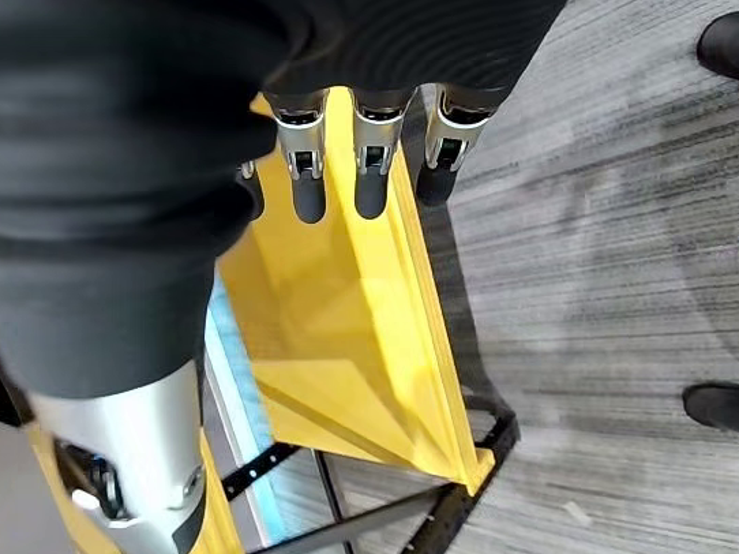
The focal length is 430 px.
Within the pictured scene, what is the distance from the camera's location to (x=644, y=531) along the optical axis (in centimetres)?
66.5

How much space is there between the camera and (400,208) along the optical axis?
510 millimetres

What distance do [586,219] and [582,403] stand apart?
0.905ft

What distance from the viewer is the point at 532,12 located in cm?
7.4

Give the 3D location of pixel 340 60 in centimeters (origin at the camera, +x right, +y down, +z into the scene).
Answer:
(-0.6, -4.0, 7.9)

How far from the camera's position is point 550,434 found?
2.319ft

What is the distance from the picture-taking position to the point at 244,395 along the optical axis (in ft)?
3.85

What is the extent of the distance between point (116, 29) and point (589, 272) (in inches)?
25.58

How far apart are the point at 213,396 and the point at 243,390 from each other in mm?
113

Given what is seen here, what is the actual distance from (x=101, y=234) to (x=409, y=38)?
0.192 feet

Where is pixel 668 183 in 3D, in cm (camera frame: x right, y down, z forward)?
(35.1, -11.0, 52.9)

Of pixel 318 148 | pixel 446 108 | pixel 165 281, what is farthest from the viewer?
pixel 318 148

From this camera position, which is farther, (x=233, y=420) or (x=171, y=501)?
(x=233, y=420)

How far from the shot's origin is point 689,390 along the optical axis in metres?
0.58

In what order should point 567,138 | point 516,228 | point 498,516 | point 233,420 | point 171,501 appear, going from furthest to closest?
1. point 233,420
2. point 498,516
3. point 516,228
4. point 567,138
5. point 171,501

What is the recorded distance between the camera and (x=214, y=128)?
5.4cm

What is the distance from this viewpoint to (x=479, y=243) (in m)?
0.68

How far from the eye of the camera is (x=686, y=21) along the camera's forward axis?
1.560 ft

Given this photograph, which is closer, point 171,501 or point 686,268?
point 171,501

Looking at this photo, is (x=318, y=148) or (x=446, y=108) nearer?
(x=446, y=108)

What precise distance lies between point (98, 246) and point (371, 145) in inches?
4.59

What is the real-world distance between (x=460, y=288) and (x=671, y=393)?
1.015 ft

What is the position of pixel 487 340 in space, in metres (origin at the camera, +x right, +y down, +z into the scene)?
(0.193, 0.105, 0.721)
